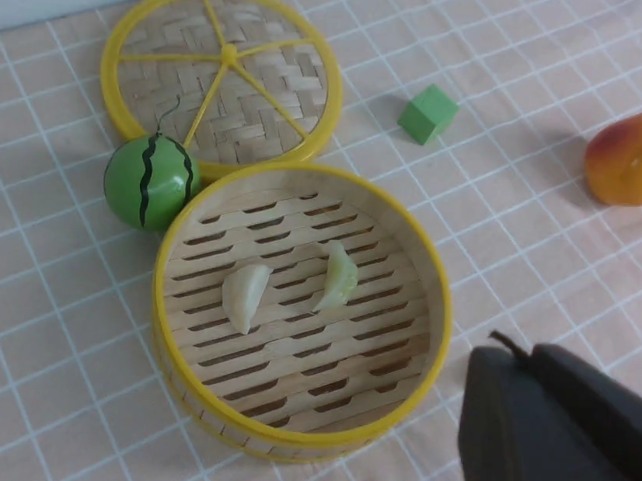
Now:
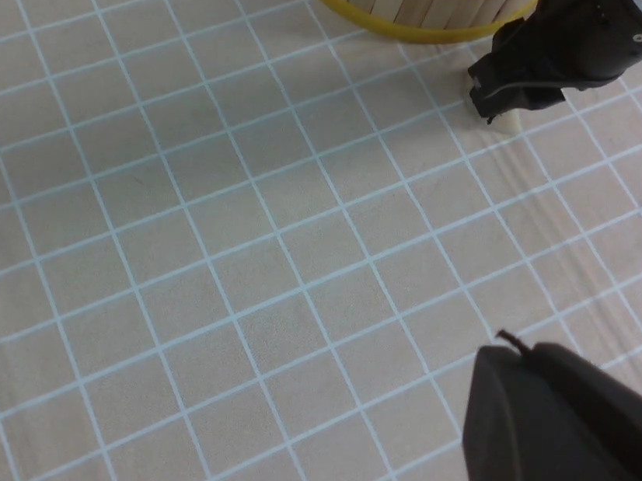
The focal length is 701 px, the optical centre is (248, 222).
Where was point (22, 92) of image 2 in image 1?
out of view
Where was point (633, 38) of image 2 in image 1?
moved
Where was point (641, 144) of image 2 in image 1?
out of view
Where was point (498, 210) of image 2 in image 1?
out of view
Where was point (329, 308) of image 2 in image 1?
out of view
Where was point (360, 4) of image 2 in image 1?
[232, 443]
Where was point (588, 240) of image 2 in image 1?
out of view
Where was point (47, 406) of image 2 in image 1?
out of view
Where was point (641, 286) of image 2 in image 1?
out of view
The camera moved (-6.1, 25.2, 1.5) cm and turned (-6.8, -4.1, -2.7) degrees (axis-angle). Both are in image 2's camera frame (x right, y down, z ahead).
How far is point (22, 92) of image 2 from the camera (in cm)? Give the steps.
Same point in image 1: out of view, so can't triangulate
Depth ~ 47.3 cm
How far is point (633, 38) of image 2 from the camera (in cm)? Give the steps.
Same point in image 1: it moved, so can't triangulate
Depth ~ 37.7 cm
